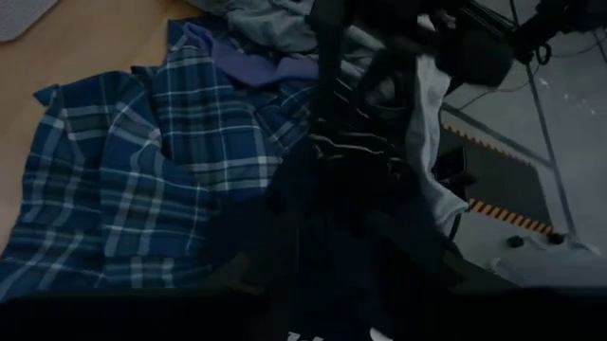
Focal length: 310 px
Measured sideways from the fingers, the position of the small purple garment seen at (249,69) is 2.5 inches to the left.
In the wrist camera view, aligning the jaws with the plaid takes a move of 4.5 inches to the left and 0.1 inches up.
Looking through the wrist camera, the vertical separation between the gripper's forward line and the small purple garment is 1.9 inches up.
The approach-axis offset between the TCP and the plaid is 4.8 inches.
